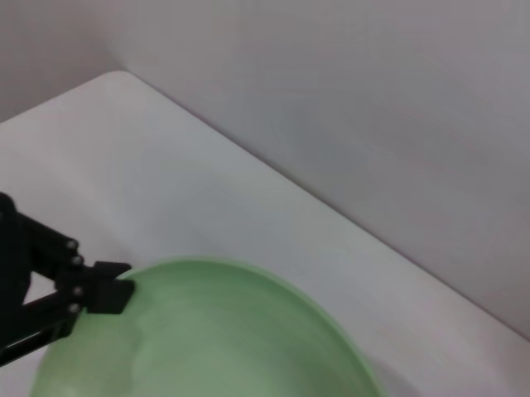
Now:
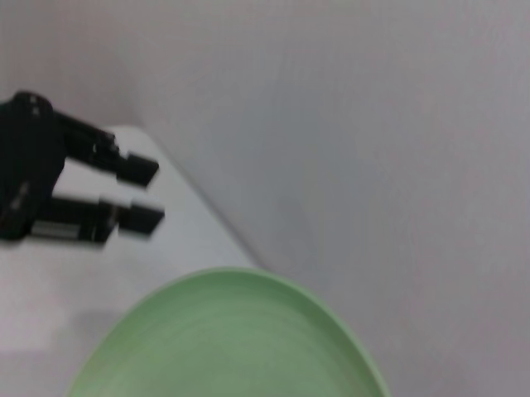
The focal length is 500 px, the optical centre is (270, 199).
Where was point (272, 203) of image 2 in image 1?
[273, 109]
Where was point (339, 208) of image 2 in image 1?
[343, 91]
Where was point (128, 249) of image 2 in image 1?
[146, 201]
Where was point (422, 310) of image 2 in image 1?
[462, 174]
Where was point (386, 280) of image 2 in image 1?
[415, 154]
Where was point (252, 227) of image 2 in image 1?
[262, 138]
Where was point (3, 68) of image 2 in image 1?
out of view
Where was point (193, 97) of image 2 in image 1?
[153, 18]
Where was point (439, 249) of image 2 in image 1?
[464, 104]
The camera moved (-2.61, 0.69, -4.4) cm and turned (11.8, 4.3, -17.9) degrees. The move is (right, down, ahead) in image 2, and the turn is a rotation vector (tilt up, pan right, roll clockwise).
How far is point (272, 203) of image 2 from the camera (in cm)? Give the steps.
Same point in image 1: (273, 109)
Lens distortion: small
Without the rotation = (273, 109) rotated by (-11.8, -4.3, 17.9) degrees = (247, 211)
Disparity in x = 247 - 272 = -25 px
Pixels from centre = 247 - 270 = -23 px
Depth = (focal length * move right - pixels from centre * move ahead) / disparity = (500 * (-2.61) - (-23) * (-4.4)) / (-25) = (-1305 - 101.2) / (-25) = -1406.2 / (-25) = 56.2 cm
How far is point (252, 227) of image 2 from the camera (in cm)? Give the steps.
Same point in image 1: (262, 138)
Lens distortion: small
Without the rotation = (262, 138) rotated by (-11.8, -4.3, 17.9) degrees = (228, 234)
Disparity in x = 228 - 252 = -24 px
Pixels from centre = 228 - 270 = -42 px
Depth = (focal length * move right - pixels from centre * move ahead) / disparity = (500 * (-2.61) - (-42) * (-4.4)) / (-24) = (-1305 - 184.8) / (-24) = -1489.8 / (-24) = 62.1 cm
